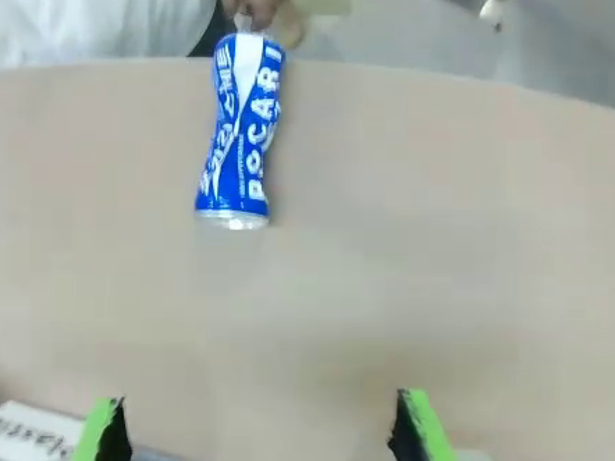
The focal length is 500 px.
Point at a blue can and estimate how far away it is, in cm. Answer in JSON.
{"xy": [241, 130], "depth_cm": 32.3}
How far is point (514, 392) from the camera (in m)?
0.301
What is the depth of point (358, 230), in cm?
33.8
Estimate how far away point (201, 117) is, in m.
0.374
